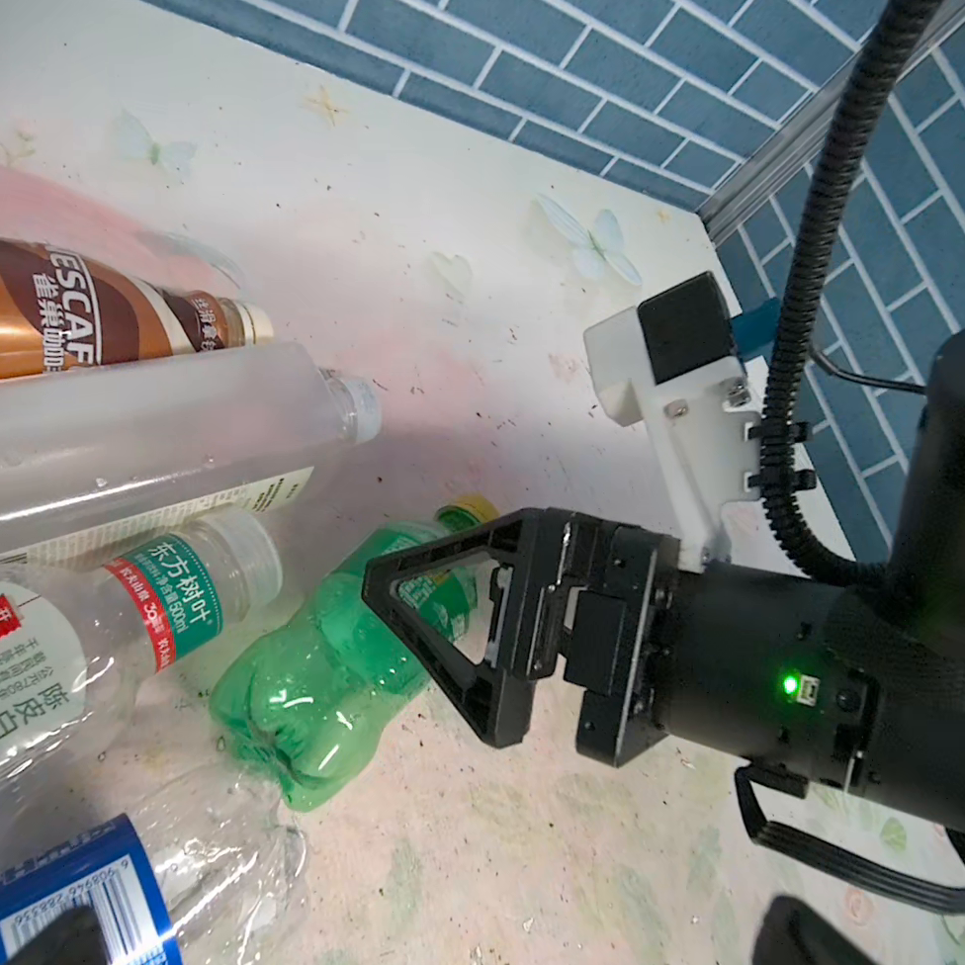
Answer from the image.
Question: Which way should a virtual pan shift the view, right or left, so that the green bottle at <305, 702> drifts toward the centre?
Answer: left

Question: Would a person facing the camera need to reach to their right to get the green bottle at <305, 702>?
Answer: yes

